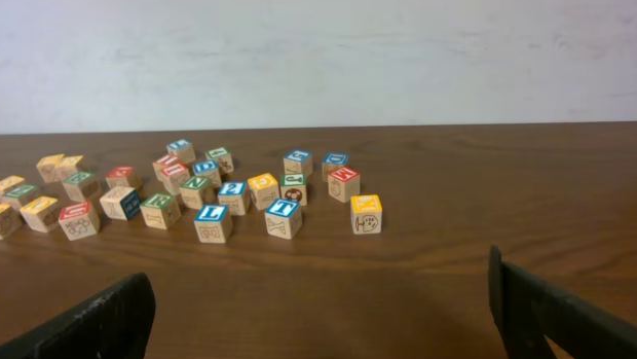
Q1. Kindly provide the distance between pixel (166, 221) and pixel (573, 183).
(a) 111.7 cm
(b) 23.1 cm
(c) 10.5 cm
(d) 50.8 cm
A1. d

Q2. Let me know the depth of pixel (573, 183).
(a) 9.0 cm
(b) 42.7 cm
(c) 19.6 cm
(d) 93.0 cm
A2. b

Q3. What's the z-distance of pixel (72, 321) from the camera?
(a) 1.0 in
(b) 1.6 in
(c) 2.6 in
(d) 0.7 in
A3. c

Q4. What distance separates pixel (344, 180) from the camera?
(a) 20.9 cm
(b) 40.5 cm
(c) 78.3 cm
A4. b

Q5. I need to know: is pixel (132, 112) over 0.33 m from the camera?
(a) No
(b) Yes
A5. b

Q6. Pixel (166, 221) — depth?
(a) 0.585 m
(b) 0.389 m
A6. b

